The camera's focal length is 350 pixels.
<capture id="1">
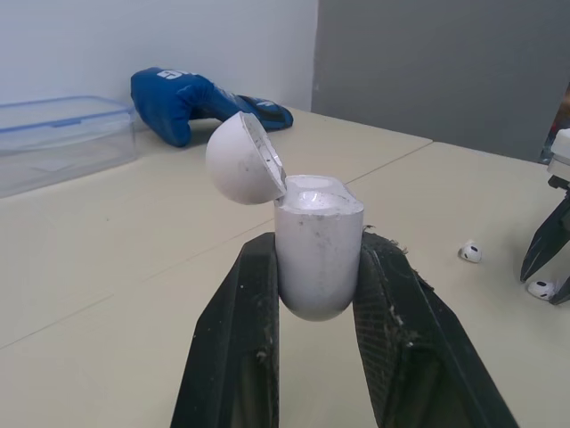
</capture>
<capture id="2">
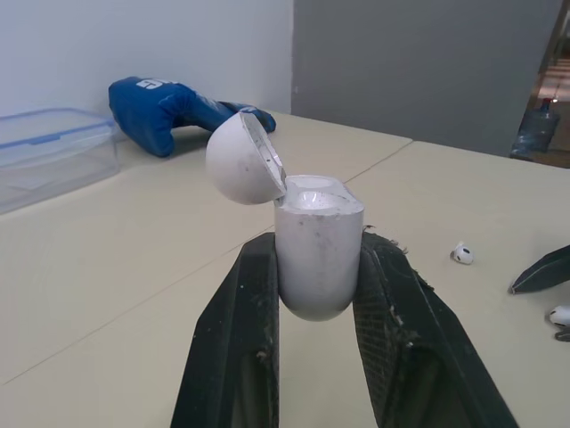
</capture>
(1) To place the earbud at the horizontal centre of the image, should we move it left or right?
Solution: left
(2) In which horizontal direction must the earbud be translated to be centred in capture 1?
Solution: left
